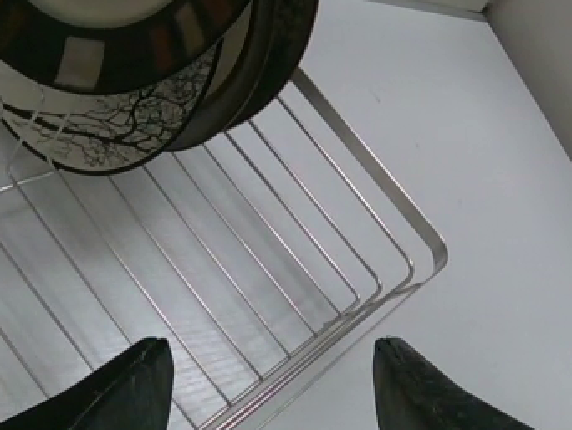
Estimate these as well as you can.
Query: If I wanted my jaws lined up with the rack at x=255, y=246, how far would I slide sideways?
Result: 1.0 in to the left
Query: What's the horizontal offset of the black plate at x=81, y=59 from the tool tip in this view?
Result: 4.0 in to the left
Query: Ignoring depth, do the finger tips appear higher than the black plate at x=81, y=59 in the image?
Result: no
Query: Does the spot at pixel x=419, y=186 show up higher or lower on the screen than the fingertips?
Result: higher
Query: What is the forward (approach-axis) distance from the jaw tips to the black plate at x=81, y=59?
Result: 8.3 in
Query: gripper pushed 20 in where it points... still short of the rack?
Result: no
